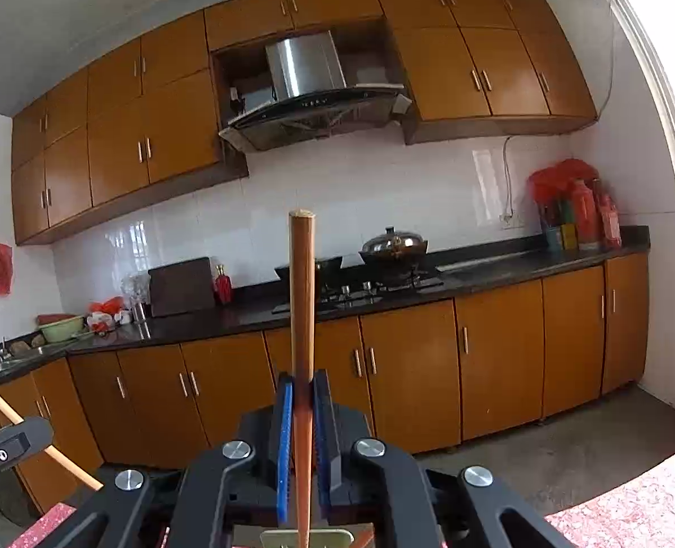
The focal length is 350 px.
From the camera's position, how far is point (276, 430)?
84mm

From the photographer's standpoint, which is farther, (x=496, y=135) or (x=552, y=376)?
(x=496, y=135)

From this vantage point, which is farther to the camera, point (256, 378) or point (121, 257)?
point (121, 257)

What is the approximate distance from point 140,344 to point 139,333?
16.3 cm

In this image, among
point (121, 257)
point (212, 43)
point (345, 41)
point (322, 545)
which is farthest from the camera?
point (121, 257)

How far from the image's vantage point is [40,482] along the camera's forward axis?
0.941 metres

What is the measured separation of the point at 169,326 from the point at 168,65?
1397 mm

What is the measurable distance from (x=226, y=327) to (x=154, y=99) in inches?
49.20

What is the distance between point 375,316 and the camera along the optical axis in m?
1.333

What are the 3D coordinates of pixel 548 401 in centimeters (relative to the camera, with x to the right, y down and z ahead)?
(101.2, 57.7, 134.3)

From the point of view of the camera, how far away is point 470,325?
132.1 cm

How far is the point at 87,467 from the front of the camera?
1.302 m

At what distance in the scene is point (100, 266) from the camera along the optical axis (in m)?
1.956

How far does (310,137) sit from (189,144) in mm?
644

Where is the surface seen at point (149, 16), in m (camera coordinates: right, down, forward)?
(-1.126, -1.676, 1.508)

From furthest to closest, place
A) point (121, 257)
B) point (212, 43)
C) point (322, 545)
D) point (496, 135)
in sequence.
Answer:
point (121, 257) → point (496, 135) → point (212, 43) → point (322, 545)

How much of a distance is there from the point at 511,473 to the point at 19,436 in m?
1.537

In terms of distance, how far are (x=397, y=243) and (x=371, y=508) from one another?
145.8cm

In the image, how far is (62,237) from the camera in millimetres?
1878

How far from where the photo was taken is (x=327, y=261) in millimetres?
1505

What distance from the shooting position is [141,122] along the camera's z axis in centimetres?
148.4

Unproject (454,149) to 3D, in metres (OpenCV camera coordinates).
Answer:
(0.673, -0.707, 1.816)
